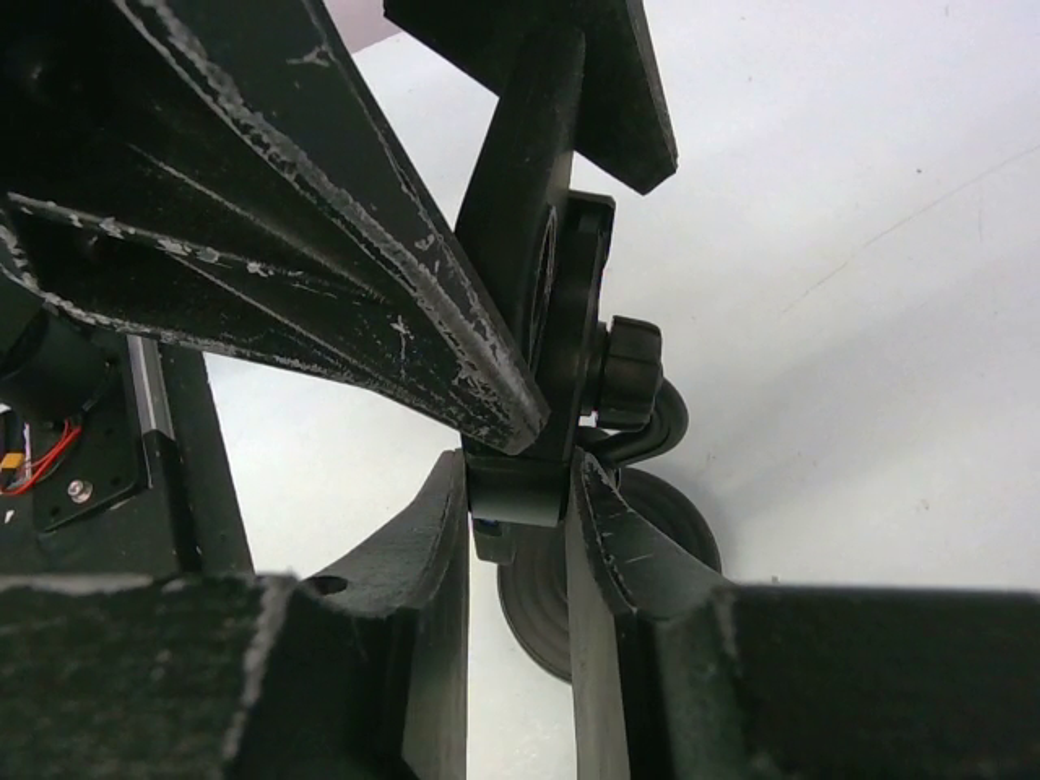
the ribbed black knob width, estimated - 0.014 m
length estimate for the ribbed black knob - 0.027 m
the ribbed black knob depth (from camera) - 0.148 m
